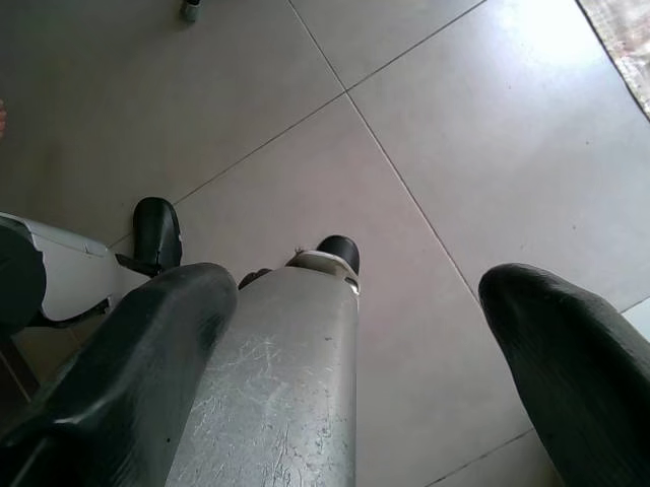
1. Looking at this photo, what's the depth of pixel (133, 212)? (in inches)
25.6 in.
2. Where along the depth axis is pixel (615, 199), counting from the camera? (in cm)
59.9 cm.
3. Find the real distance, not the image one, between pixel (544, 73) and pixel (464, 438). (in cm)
56.6 cm.
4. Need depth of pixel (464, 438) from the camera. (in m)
0.644 m.
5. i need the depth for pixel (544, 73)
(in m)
0.595 m.
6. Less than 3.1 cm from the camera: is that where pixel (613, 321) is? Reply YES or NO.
NO.
